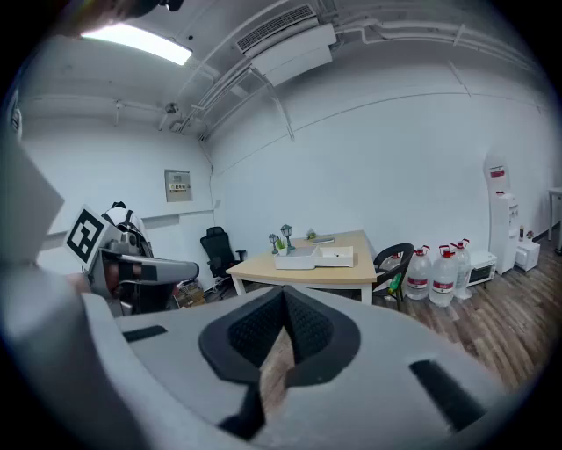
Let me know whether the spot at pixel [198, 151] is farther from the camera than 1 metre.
Yes.
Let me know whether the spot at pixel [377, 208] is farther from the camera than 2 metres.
No.
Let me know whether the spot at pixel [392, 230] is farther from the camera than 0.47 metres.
Yes.
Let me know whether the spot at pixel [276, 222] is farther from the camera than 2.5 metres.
No.
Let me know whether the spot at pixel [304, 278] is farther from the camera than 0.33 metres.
Yes.
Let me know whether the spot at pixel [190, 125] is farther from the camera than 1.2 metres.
Yes.
